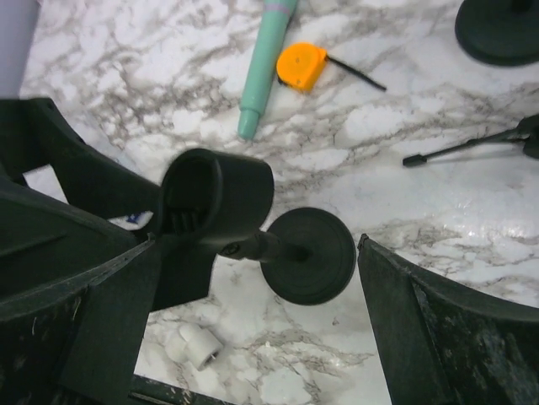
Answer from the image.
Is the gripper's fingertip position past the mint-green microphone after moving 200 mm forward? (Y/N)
N

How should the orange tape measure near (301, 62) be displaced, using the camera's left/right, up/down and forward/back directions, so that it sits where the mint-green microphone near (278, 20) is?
29 mm left, 59 mm up, 10 mm forward

